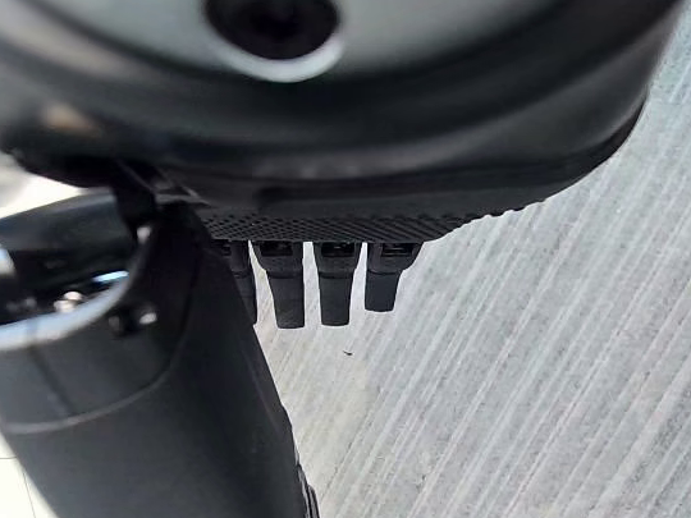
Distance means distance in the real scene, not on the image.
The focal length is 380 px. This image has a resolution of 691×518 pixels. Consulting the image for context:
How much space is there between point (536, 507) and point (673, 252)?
1.440ft

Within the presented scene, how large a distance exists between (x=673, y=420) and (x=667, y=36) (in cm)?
67.9

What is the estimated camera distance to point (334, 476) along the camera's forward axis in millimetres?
858

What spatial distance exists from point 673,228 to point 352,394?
64.9 cm

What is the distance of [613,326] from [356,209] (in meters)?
0.68

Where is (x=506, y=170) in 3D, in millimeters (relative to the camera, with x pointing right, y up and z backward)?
(25, 14, -63)

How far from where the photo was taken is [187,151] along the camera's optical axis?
5.0cm

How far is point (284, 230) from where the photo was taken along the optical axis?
0.08 m

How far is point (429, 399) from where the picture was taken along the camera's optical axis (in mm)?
757

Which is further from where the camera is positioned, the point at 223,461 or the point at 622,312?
the point at 622,312

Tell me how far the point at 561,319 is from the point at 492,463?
0.28 metres

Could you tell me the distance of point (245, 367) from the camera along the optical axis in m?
0.06

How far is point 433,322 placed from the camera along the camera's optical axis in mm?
784

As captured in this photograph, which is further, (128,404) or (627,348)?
(627,348)

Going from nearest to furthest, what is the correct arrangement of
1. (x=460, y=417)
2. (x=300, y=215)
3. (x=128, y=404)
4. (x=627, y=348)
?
(x=128, y=404) → (x=300, y=215) → (x=627, y=348) → (x=460, y=417)

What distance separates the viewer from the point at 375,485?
79.3 cm

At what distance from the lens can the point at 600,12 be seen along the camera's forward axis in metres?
0.04

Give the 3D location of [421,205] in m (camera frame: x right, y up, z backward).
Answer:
(0.013, 0.010, -0.071)

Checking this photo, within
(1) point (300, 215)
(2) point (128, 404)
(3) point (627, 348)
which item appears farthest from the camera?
(3) point (627, 348)

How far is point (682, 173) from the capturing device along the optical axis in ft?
1.93

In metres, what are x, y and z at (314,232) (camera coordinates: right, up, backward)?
(-0.007, 0.006, -0.084)

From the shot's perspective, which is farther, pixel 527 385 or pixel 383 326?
pixel 383 326

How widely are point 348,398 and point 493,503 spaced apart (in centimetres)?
34.8
